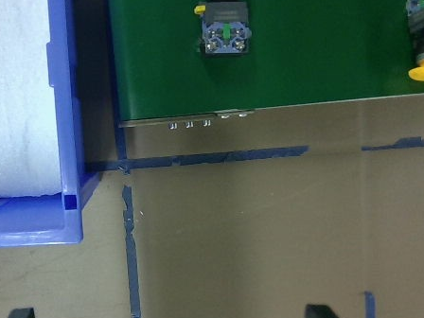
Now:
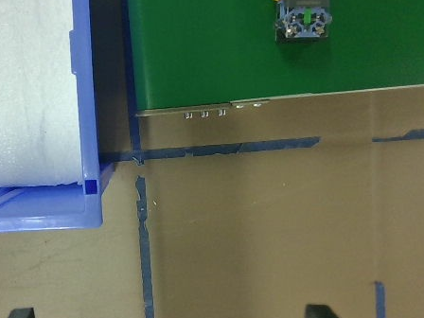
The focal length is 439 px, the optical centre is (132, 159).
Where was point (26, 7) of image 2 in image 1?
[7, 15]
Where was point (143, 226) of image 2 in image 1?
[130, 236]
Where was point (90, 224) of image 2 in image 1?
[70, 240]
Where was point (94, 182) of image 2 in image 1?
[73, 197]
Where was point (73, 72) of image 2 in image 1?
[50, 84]
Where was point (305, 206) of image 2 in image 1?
[293, 215]
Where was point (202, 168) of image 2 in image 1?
[189, 177]
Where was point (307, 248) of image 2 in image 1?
[295, 257]
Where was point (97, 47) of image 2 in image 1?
[82, 55]
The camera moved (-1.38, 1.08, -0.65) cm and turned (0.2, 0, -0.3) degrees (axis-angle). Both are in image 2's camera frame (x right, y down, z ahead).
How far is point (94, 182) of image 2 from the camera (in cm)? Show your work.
Same point in image 1: (73, 197)
Lens distortion: small
Without the rotation = (73, 197) rotated by (-0.2, 0, 0.3) degrees = (73, 198)
Shift in x = 73 - 94 = -21 px
Pixels from centre = 73 - 132 = -59 px
Depth = (focal length * move right - pixels from centre * move ahead) / shift = (439 * (-1.38) - (-59) * (-0.65)) / (-21) = (-605.82 - 38.35) / (-21) = -644.17 / (-21) = 30.7 cm
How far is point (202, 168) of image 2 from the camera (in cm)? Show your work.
Same point in image 1: (189, 177)
Lens distortion: small
Without the rotation = (189, 177) rotated by (-0.2, 0, 0.3) degrees = (189, 179)
Shift in x = 189 - 202 = -13 px
Pixels from centre = 189 - 132 = 57 px
Depth = (focal length * move right - pixels from centre * move ahead) / shift = (439 * (-1.38) - 57 * (-0.65)) / (-13) = (-605.82 - (-37.05)) / (-13) = -568.77 / (-13) = 43.8 cm
